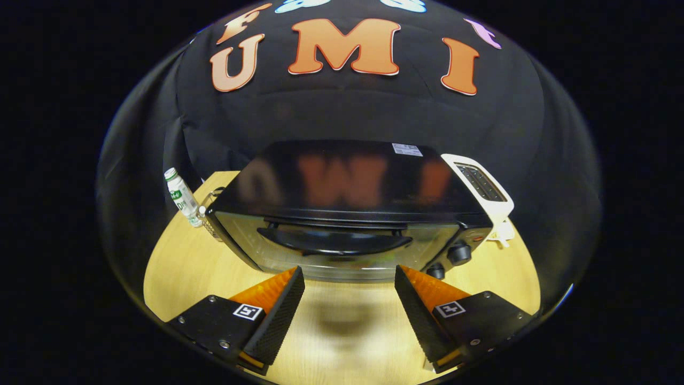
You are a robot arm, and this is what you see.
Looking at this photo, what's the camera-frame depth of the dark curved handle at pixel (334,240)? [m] That's 0.129 metres.
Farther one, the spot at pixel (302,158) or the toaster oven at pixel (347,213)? The spot at pixel (302,158) lies farther out.
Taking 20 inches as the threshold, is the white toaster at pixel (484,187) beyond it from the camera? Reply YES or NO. NO
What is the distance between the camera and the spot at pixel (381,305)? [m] I'd estimate 0.230 metres.
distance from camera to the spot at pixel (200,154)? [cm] The spot at pixel (200,154) sits about 61.0 centimetres away.
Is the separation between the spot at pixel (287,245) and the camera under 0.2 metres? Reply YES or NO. YES
